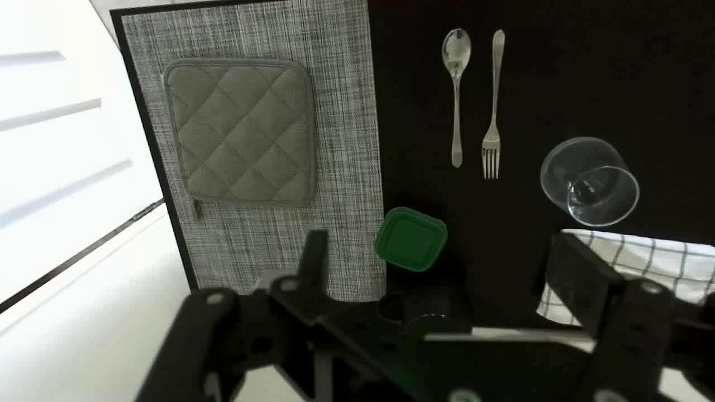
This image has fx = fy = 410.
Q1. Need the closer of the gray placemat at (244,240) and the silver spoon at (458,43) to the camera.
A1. the silver spoon

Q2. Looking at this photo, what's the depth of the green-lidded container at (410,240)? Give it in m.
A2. It's roughly 0.576 m from the lens.

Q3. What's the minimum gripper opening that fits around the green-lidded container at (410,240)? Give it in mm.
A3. I'd say 91 mm.

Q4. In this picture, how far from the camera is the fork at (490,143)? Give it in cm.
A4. Around 53.3 cm.

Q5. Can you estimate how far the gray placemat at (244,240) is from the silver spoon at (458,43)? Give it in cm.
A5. Roughly 43.2 cm in a straight line.

